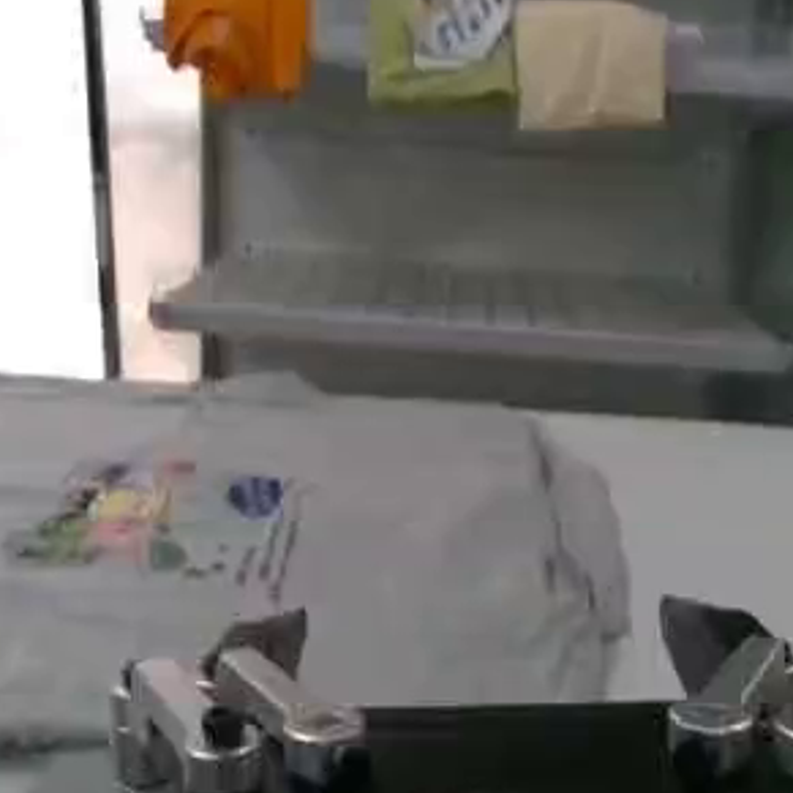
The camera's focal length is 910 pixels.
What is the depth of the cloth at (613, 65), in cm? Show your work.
True size ≈ 18.7 cm
Edges: (519, 65), (666, 65)
Size in the image = 666 - 519 = 147 px
Depth = focal length × true size / size in the image = 910 × 18.7 / 147 = 115.8 cm
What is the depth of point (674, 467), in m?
0.64
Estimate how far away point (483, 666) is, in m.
0.40
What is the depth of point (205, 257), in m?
1.57
